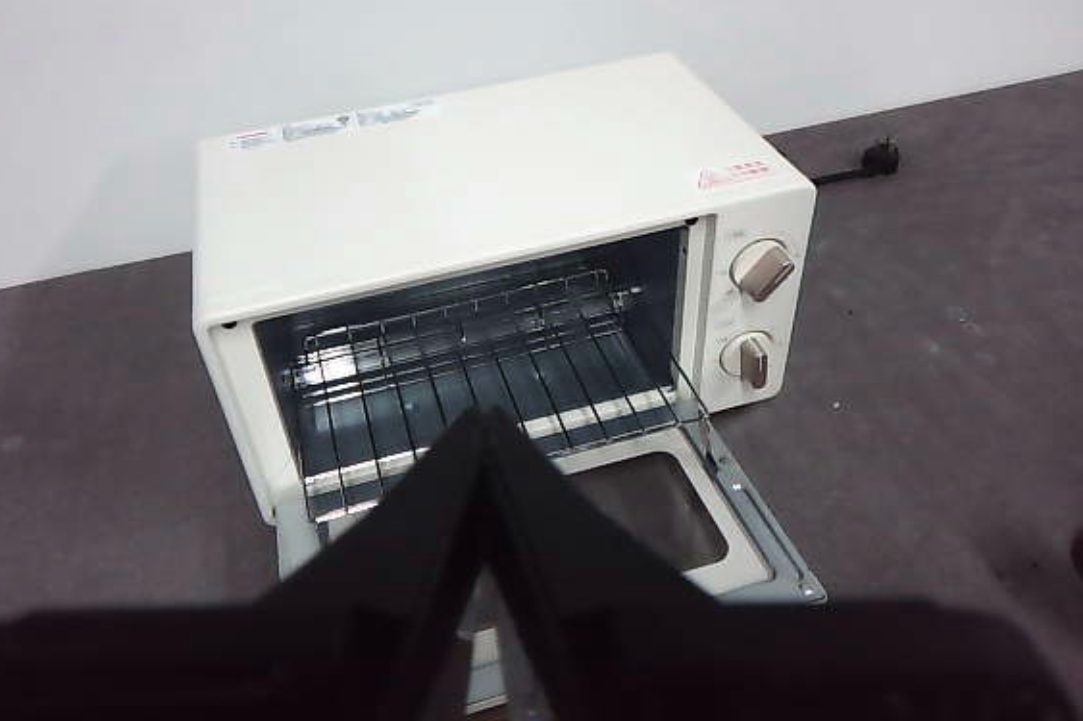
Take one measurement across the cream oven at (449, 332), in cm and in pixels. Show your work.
Physical size ≈ 36.7 cm
Opposite edges: (197, 338), (791, 326)
Size in pixels = √((791 − 197)² + (338 − 326)²) = 594 px
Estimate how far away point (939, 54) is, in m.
0.950
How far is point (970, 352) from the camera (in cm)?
67.1
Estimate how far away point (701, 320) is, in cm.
55.0
